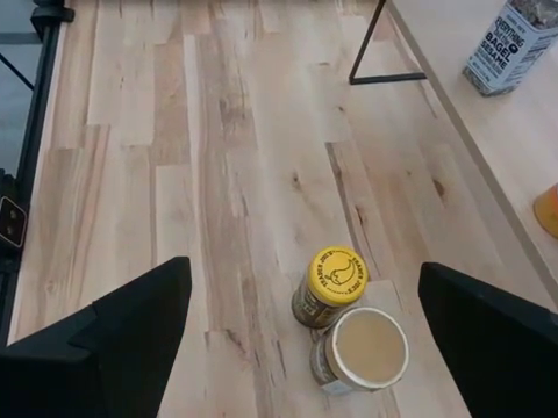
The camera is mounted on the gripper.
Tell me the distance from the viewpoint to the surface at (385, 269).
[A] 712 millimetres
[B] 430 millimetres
B

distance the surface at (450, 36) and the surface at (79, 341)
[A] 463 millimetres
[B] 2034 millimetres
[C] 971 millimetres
A

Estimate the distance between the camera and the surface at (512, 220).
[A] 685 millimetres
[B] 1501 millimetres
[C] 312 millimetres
C

